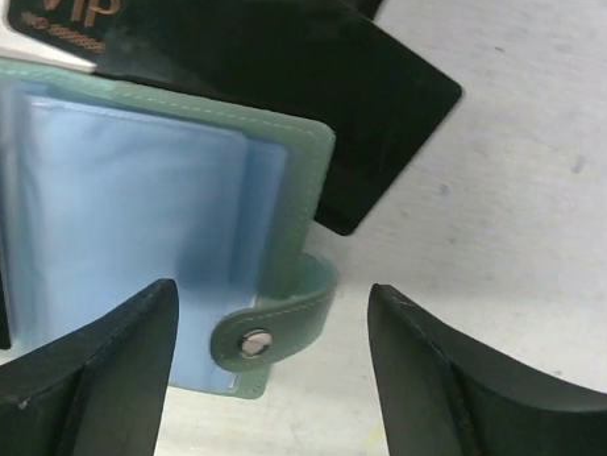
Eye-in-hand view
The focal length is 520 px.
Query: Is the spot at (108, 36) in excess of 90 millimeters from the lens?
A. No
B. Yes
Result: B
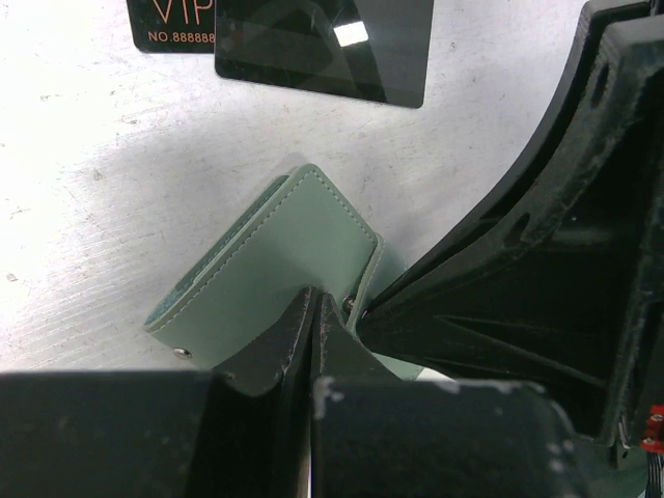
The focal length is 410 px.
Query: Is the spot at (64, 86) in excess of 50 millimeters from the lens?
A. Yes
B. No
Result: A
